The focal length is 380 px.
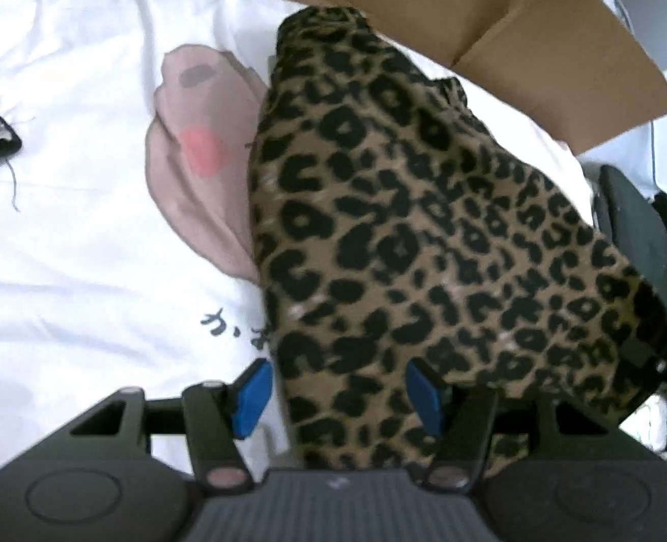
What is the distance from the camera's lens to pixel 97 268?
17.3 centimetres

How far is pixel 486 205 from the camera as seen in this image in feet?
0.855

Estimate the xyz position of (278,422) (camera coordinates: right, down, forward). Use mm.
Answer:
(-28, 77, 181)

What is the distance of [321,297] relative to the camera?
0.197 m

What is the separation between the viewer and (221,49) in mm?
243

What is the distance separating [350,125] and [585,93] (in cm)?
33.4

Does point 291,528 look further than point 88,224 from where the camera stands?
No

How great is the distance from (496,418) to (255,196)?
0.168 metres

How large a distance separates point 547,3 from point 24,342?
498 millimetres

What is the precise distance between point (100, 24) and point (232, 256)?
23.3 centimetres

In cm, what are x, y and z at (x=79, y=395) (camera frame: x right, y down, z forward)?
(-12.0, 5.7, 14.3)

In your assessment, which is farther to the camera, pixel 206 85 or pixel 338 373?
pixel 206 85

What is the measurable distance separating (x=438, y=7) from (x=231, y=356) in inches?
15.12

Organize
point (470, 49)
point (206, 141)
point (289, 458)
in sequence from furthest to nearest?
1. point (470, 49)
2. point (206, 141)
3. point (289, 458)

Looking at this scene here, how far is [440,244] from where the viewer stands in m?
0.236

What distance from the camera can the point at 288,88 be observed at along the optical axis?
0.718 feet

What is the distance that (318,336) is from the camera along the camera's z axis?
19.2 centimetres

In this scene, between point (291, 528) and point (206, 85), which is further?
point (206, 85)

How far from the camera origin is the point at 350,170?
0.713 feet

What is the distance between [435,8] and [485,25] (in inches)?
2.22

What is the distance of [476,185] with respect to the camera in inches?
10.14

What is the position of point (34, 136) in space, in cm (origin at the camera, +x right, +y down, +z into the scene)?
(-19.4, -9.0, 17.8)

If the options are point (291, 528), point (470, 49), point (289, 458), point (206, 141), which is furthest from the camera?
point (470, 49)
